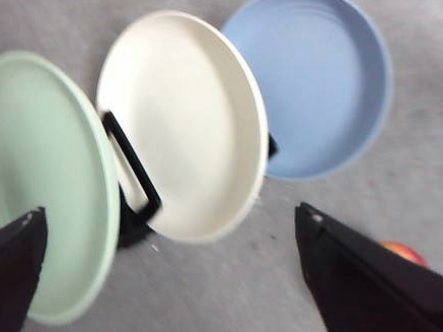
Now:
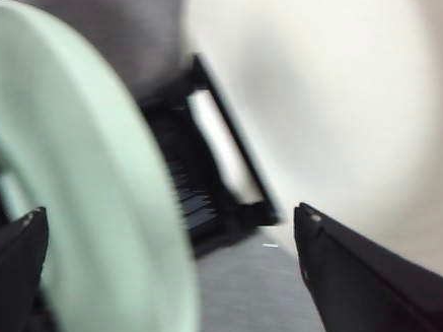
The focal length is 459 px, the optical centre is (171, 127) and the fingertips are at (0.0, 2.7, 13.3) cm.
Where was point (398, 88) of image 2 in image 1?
[215, 124]
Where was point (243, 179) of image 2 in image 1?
[136, 194]
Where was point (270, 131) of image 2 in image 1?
[151, 162]
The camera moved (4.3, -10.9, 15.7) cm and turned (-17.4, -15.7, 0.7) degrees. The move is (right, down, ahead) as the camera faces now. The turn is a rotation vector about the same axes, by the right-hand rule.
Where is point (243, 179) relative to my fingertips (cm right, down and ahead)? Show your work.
Same point in image 1: (136, 194)
Lens distortion: small
Without the rotation = (136, 194) rotated by (17.4, 15.7, -0.7) degrees = (264, 52)
Parallax in y = 52 - 179 = -127 px
Pixels from centre = 52 - 127 = -75 px
Depth = (focal length * move down - pixels from centre * move ahead) / parallax = (459 * (-10.9) - (-75) * 15.7) / (-127) = (-5003.1 - (-1177.5)) / (-127) = -3825.6 / (-127) = 30.1 cm
Right of the camera = (x - centre x) * depth / focal length = (243 - 171) * 30.1 / 459 = 4.7 cm
Down from the camera = (y - centre y) * depth / focal length = (179 - 127) * 30.1 / 459 = 3.4 cm
Offset = (right, down, depth) - fingertips = (4.7, 3.4, 30.1) - (0.0, 2.7, 13.3) = (4.7, 0.7, 16.8) cm
Is that point where the fingertips would close? no
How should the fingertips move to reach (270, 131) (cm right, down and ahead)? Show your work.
Same point in image 1: (151, 162)
Lens distortion: small
Without the rotation = (151, 162) rotated by (17.4, 15.7, -0.7) degrees = (280, 18)
Parallax in y = 18 - 131 = -113 px
Pixels from centre = 18 - 127 = -109 px
Depth = (focal length * move down - pixels from centre * move ahead) / parallax = (459 * (-10.9) - (-109) * 15.7) / (-113) = (-5003.1 - (-1711.3)) / (-113) = -3291.8 / (-113) = 29.1 cm
Right of the camera = (x - centre x) * depth / focal length = (270 - 171) * 29.1 / 459 = 6.3 cm
Down from the camera = (y - centre y) * depth / focal length = (131 - 127) * 29.1 / 459 = 0.3 cm
Offset = (right, down, depth) - fingertips = (6.3, 0.3, 29.1) - (0.0, 2.7, 13.3) = (6.3, -2.4, 15.8) cm
Is that point where the fingertips would close? no
